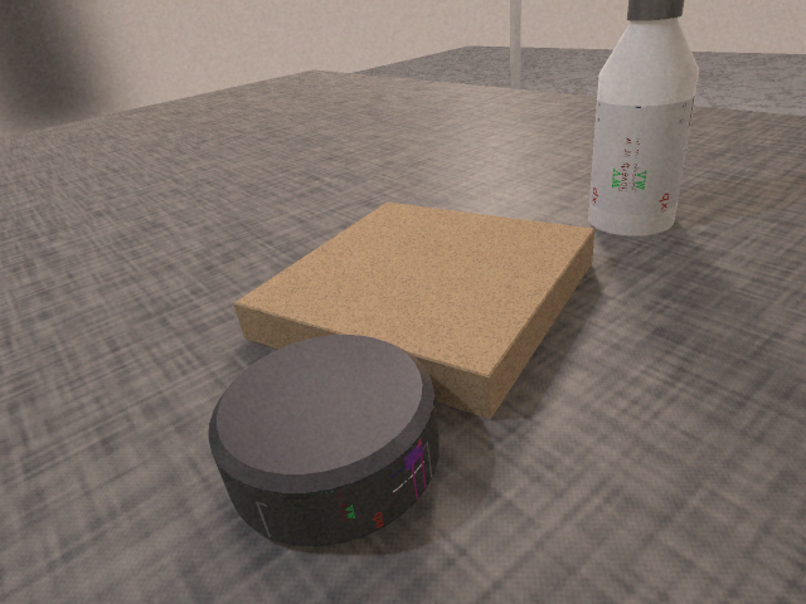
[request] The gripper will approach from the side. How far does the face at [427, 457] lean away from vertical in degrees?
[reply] 0°
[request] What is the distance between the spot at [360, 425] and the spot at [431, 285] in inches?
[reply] 5 in
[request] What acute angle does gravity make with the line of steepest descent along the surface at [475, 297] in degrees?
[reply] 90°
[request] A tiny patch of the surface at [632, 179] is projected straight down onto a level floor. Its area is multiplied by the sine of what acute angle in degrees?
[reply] 0°
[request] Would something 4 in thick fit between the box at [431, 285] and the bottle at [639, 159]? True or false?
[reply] False
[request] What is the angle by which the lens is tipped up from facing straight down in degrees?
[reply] 59°
